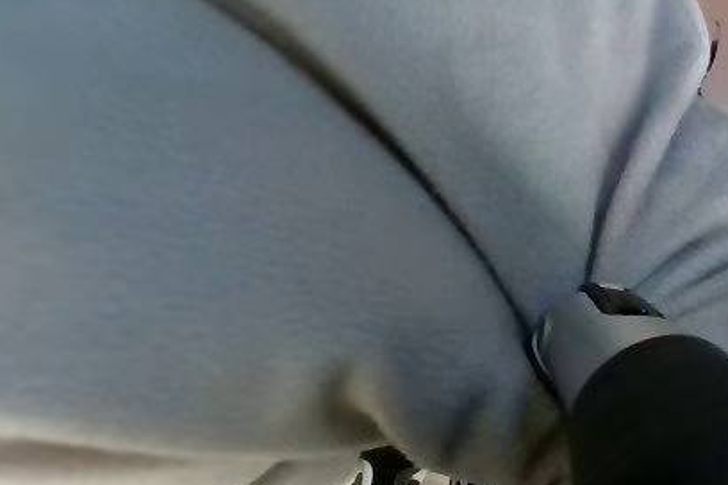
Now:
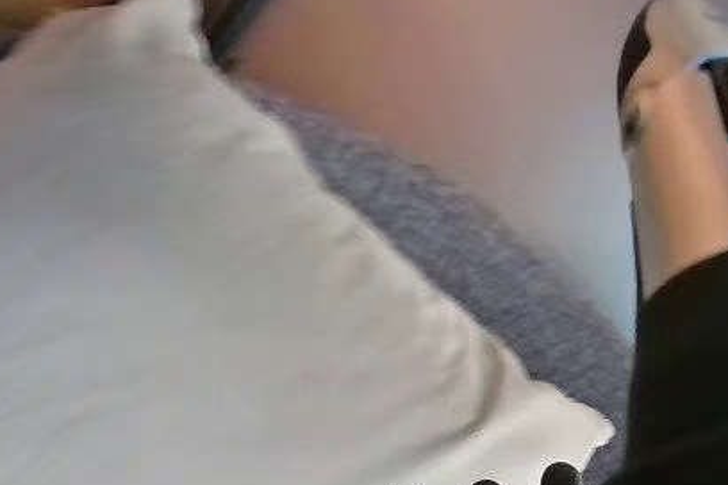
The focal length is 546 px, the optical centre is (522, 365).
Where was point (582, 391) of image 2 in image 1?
hidden
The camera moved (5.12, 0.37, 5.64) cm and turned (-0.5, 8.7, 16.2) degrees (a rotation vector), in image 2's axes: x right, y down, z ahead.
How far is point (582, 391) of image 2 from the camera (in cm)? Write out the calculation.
Match in image 1: hidden, so can't triangulate
Depth by eye ≈ 45.2 cm
